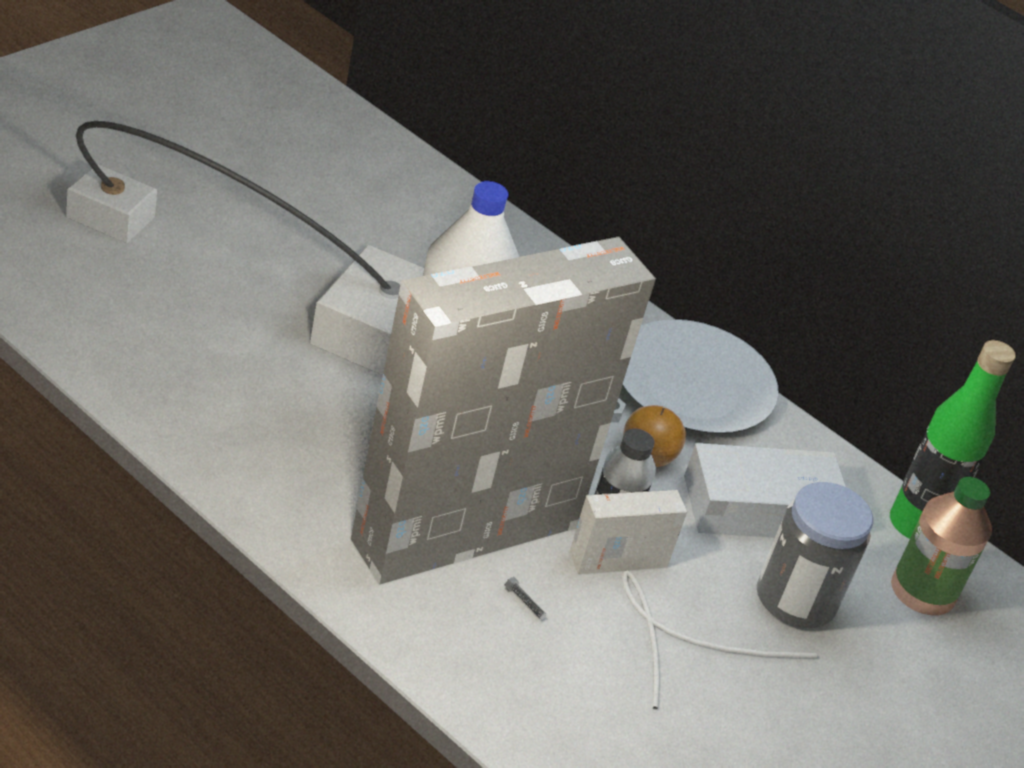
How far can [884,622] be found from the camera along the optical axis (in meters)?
1.787

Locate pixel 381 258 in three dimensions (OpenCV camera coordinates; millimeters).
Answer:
(-136, -131, 1960)

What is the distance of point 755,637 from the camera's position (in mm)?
1740

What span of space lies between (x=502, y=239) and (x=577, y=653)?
0.377m

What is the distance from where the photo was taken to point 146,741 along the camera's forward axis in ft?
7.385

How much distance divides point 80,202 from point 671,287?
837 mm

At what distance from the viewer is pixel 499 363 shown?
1571mm

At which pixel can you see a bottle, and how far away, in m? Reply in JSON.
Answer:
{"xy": [954, 439], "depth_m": 1.793}

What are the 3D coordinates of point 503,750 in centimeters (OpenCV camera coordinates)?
(-0.7, 31.0, 158.5)

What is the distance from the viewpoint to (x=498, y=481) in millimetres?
1684

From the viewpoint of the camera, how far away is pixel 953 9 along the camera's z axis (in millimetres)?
2035

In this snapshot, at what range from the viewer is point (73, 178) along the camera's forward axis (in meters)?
2.057

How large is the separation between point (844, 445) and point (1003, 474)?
1.169 ft

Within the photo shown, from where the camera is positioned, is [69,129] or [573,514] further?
[69,129]

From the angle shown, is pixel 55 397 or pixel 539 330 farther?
pixel 55 397

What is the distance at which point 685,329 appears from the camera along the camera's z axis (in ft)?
6.685

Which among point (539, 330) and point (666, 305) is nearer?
point (539, 330)

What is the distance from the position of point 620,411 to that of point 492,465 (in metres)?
0.292
